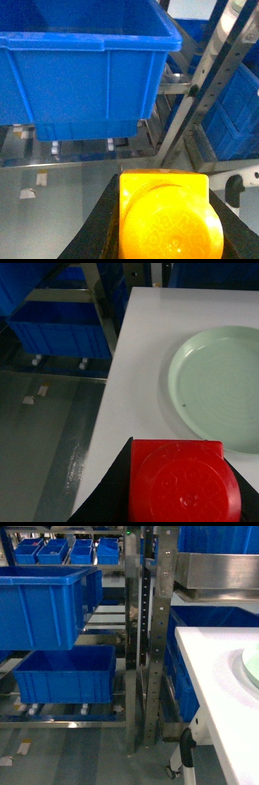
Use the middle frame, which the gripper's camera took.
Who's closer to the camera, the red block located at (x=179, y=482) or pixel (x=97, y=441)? the red block located at (x=179, y=482)
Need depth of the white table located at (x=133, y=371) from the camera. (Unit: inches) about 12.1 inches
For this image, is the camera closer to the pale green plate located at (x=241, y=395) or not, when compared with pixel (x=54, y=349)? yes
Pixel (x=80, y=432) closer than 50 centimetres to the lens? no
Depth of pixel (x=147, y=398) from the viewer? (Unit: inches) about 11.2 inches
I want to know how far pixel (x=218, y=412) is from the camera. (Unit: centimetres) about 25.9 centimetres
